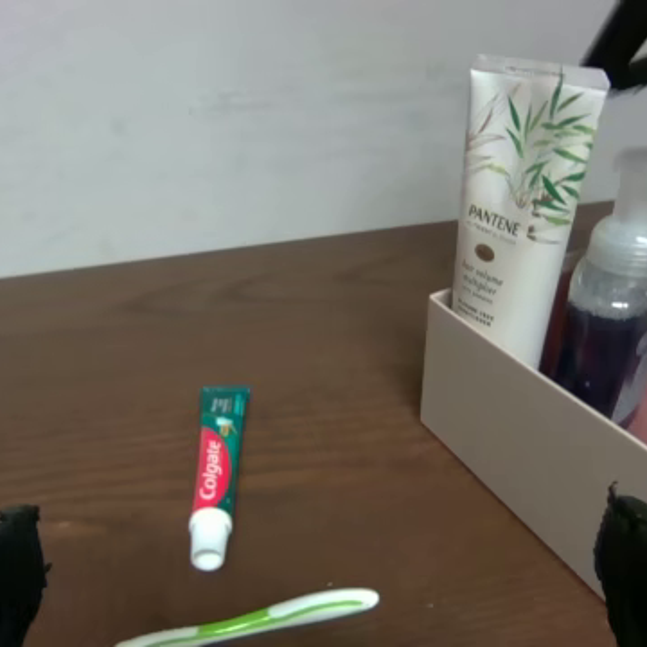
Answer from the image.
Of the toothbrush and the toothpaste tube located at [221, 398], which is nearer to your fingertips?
the toothbrush
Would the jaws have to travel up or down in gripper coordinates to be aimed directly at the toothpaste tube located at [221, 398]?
down
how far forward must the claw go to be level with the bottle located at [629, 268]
~21.1 cm
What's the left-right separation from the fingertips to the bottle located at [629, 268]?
right by 16.6 cm
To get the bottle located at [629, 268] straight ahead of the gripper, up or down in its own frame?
down
